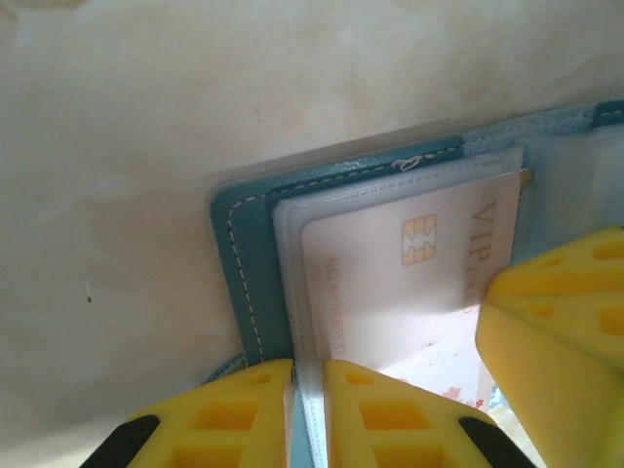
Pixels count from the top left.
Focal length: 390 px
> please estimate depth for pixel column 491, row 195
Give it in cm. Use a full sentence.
The z-distance from the camera to pixel column 491, row 195 is 9.0 cm.
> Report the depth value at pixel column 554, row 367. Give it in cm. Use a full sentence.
Seen from the camera, pixel column 554, row 367 lies at a depth of 6.8 cm.
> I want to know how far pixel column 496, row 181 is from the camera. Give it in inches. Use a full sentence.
From the viewpoint of this photo, pixel column 496, row 181 is 3.5 in away.
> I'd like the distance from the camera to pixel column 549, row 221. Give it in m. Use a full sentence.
The camera is separated from pixel column 549, row 221 by 0.101 m.
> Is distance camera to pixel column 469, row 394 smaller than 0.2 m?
yep
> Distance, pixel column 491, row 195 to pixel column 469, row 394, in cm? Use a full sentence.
The distance from pixel column 491, row 195 to pixel column 469, row 394 is 6.4 cm.
